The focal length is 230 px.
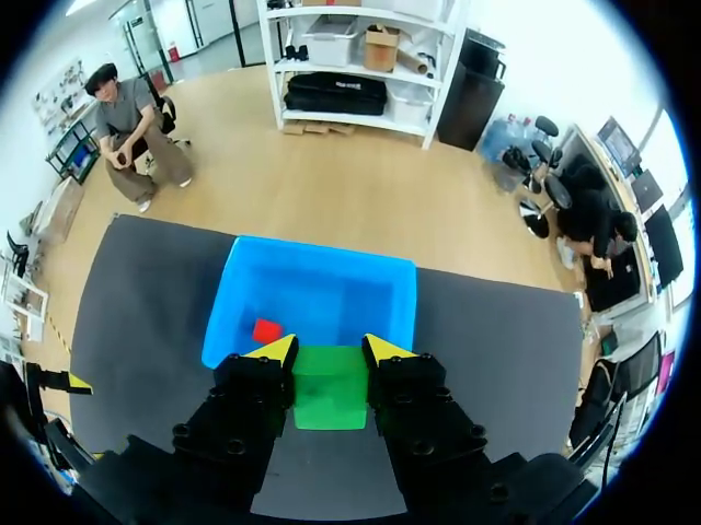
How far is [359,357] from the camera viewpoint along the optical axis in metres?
0.101

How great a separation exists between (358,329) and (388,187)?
1.195 metres

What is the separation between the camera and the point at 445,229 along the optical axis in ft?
4.062

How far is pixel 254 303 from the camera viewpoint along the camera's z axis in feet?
1.019

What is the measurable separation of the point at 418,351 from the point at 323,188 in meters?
1.186

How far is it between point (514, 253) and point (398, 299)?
140.0 centimetres

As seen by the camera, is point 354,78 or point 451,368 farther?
point 354,78

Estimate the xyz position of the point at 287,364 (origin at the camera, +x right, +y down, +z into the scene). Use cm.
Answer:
(-2.0, 4.4, 8.5)

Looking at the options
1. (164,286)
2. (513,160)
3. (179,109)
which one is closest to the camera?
(164,286)

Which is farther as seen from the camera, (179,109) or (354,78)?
(179,109)

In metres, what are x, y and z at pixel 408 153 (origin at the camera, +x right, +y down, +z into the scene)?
(0.495, -0.721, 1.485)

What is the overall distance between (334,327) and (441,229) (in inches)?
44.87

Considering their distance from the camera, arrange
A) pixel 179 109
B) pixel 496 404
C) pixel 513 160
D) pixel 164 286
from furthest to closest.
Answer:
pixel 179 109 > pixel 513 160 > pixel 164 286 > pixel 496 404

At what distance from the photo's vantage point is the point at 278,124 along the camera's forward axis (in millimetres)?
1530

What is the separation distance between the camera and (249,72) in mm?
2197

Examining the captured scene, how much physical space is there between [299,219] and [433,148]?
1.156m

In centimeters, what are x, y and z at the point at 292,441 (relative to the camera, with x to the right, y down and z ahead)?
(-6.1, 25.2, 23.3)

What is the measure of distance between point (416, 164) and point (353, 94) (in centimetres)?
66.2

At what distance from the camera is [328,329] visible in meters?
0.300

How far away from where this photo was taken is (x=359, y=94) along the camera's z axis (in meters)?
1.313

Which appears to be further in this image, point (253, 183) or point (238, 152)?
point (238, 152)

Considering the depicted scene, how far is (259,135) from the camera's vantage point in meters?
1.576

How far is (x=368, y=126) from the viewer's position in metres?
1.604
